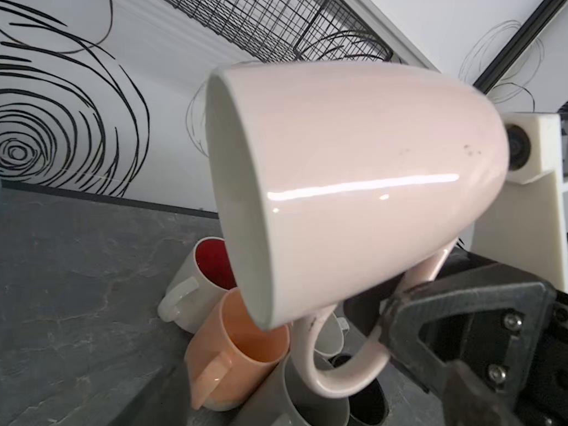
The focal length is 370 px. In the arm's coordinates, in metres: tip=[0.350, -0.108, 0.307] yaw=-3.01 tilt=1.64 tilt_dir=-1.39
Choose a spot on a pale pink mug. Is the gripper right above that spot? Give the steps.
Pale pink mug: pixel (351, 185)
Going straight down, the gripper lands: below the picture
Offset right in the picture ≈ -0.015 m
Offset up in the picture ≈ 0.021 m
Picture right, in the arm's axes = (cos(yaw), sin(yaw)) = (cos(-3.01), sin(-3.01)) = (-0.991, -0.131)
Picture up, in the arm's axes = (-sin(yaw), cos(yaw)) = (0.131, -0.991)
Move = offset right × picture right + offset up × picture up = -0.015 × (-0.991, -0.131) + 0.021 × (0.131, -0.991) = (0.018, -0.019) m
Target = tip + move = (0.350, -0.108) + (0.018, -0.019) = (0.368, -0.127) m
Distance to move = √(0.018² + (-0.019)²) = 0.026 m
Lined up (within 0.02 m)? 0.026 ≥ 0.02, so no
